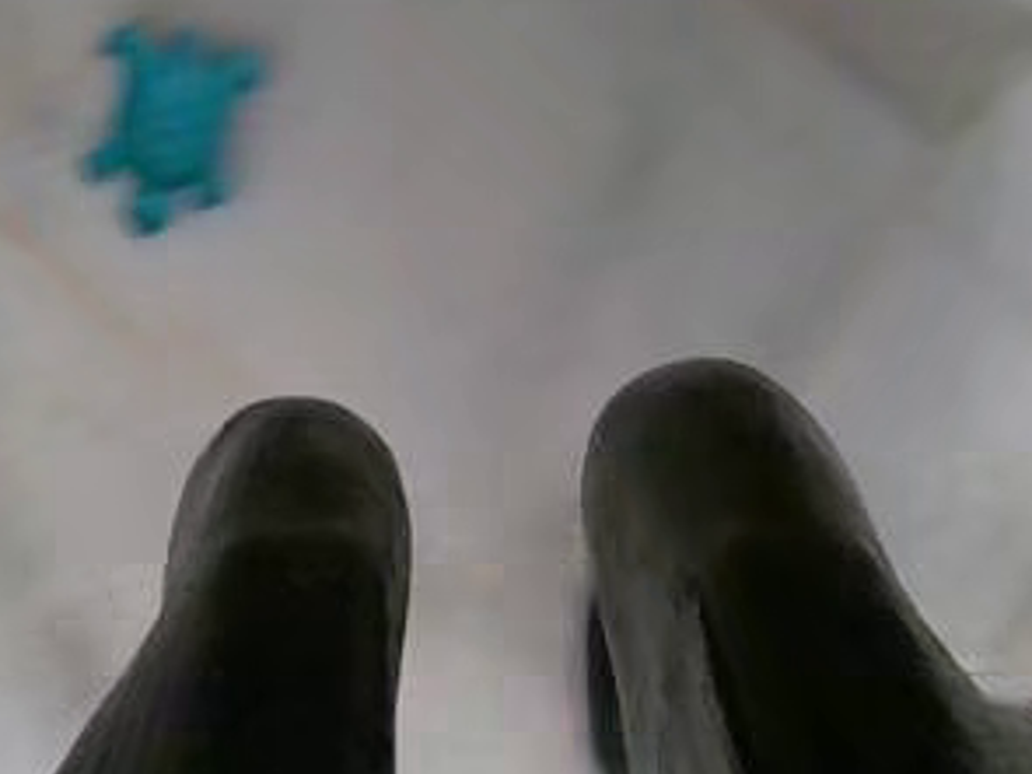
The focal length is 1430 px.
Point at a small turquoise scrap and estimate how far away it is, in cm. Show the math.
Pixel: (169, 124)
Edges: (135, 236), (192, 30)
Size in the image = √((192 - 135)² + (236 - 30)²) = 214 px
True size ≈ 9.5 cm
Depth = focal length × true size / size in the image = 1430 × 9.5 / 214 = 63.5 cm
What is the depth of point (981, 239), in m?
0.630
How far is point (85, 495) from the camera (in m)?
0.638
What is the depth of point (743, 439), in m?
0.086
